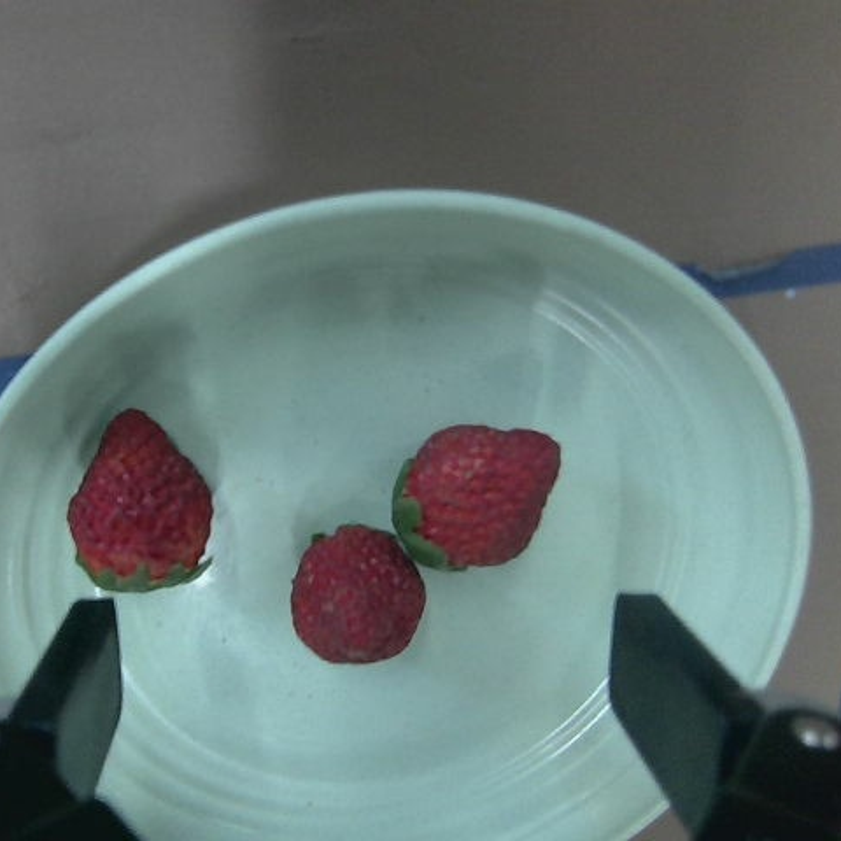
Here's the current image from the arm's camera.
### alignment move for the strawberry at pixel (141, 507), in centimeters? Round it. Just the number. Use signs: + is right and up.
-5, 2

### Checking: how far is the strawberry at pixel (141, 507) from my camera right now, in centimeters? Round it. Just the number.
17

